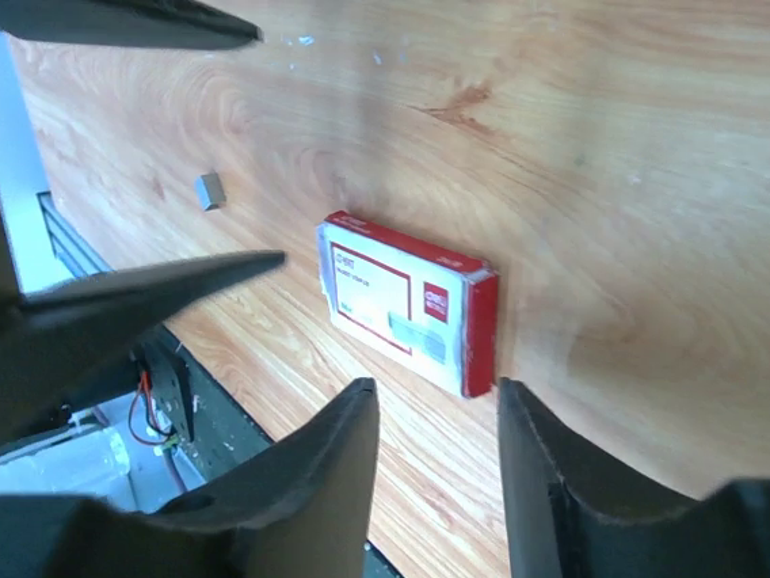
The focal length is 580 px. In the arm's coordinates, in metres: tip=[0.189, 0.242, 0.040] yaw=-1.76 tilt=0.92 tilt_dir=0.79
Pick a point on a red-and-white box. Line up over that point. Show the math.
Red-and-white box: at (411, 303)
Where the gripper would land: (469, 367)
Gap right in the picture ≈ -0.023 m
Gap up in the picture ≈ 0.013 m
Picture right, in the arm's axes = (cos(yaw), sin(yaw)) = (cos(-1.76), sin(-1.76)) = (-0.188, -0.982)
Picture up, in the arm's axes = (-sin(yaw), cos(yaw)) = (0.982, -0.188)
Move = gap right × picture right + gap up × picture up = -0.023 × (-0.188, -0.982) + 0.013 × (0.982, -0.188) = (0.017, 0.020) m
Target = tip + move = (0.189, 0.242) + (0.017, 0.020) = (0.206, 0.262) m
Length of the move = √(0.017² + 0.020²) = 0.026 m
Lined up before the move (within 0.02 m)? 0.026 ≥ 0.02, so no
